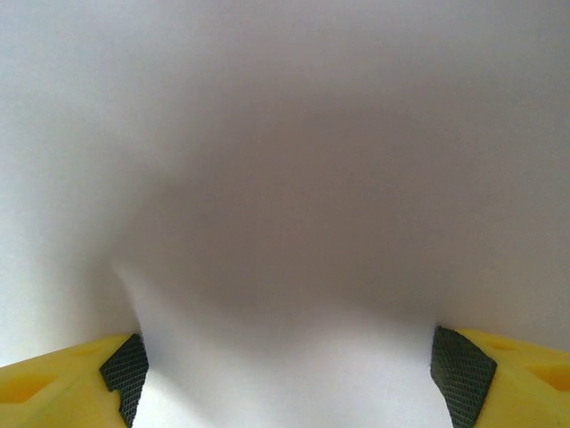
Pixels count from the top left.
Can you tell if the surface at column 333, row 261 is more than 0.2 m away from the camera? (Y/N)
N
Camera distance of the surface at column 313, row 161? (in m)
~0.074 m
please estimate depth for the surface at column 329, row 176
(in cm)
~7.5 cm
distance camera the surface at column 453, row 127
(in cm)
~7.2 cm
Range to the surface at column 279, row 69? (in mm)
~68 mm
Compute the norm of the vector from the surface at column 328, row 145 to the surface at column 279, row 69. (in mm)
~18 mm
